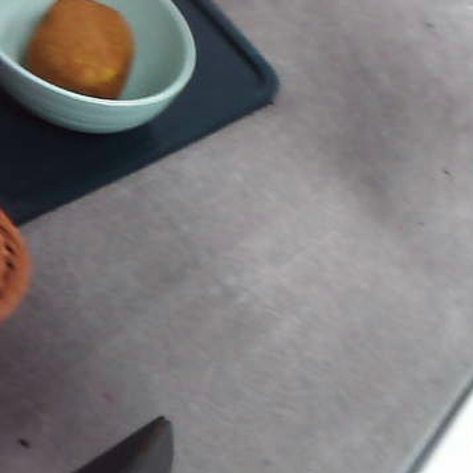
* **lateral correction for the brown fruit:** Left.
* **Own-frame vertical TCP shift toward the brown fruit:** Up.
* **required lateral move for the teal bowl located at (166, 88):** Left.
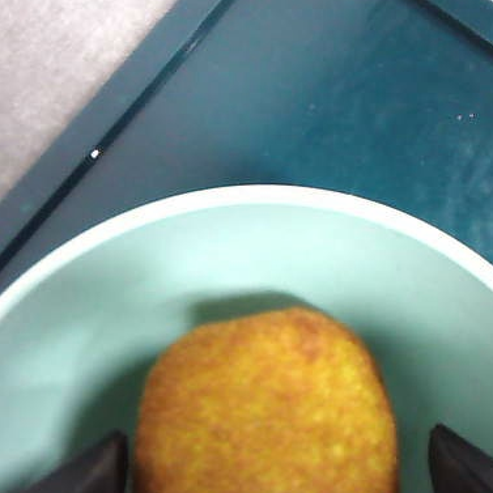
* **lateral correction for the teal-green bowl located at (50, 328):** Left.
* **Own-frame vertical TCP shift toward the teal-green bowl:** Up.
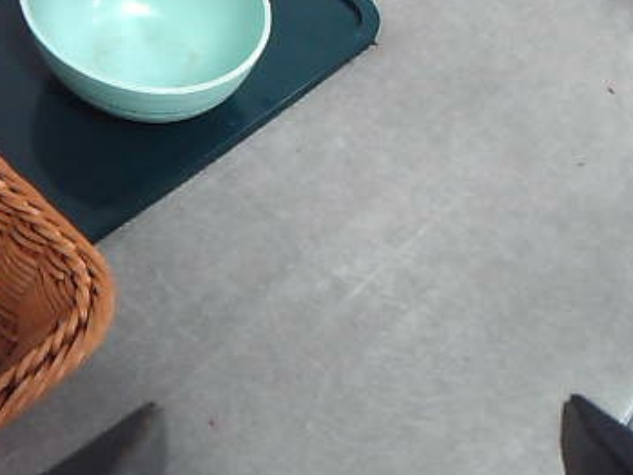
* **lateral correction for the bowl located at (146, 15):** Left.
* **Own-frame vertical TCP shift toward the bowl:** Up.
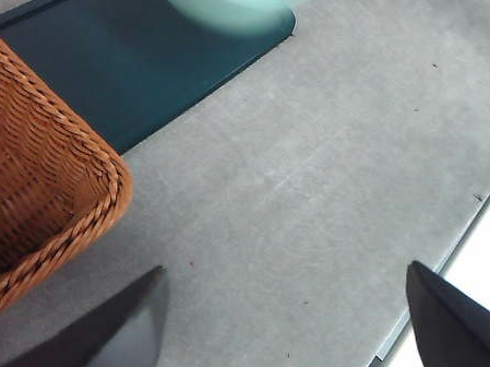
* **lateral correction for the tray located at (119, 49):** Left.
